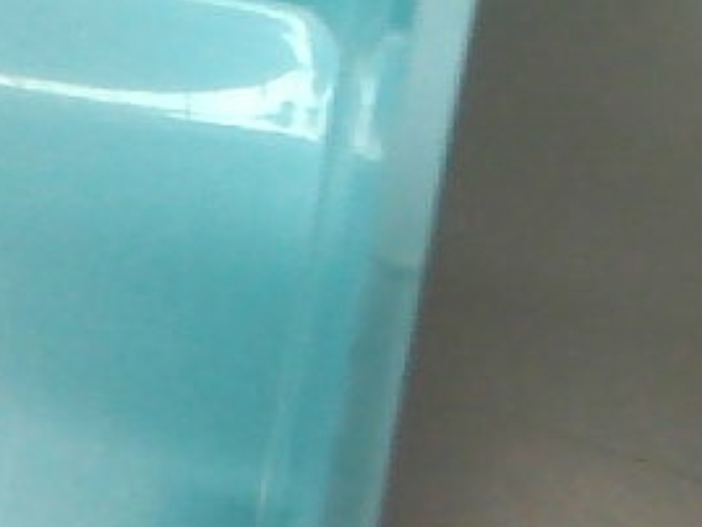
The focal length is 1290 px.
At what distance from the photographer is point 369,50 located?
0.591ft

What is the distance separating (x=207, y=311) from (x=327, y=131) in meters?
0.035

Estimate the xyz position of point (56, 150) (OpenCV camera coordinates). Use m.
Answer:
(-0.047, -0.018, 0.203)

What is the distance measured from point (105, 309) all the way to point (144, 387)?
1.4 centimetres

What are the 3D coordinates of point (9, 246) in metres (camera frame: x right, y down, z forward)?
(-0.054, -0.003, 0.201)

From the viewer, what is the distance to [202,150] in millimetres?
207

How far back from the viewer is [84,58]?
206mm

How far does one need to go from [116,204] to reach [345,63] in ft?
0.141

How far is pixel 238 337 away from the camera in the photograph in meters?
0.206

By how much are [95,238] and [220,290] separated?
0.071ft

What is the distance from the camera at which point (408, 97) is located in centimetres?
10.3

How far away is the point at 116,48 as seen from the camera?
0.207m

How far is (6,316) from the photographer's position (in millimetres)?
200

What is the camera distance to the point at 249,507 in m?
0.202

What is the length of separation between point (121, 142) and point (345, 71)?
3.7cm

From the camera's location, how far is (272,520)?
19.8 cm

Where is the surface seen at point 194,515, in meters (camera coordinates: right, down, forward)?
(-0.024, 0.040, 0.200)
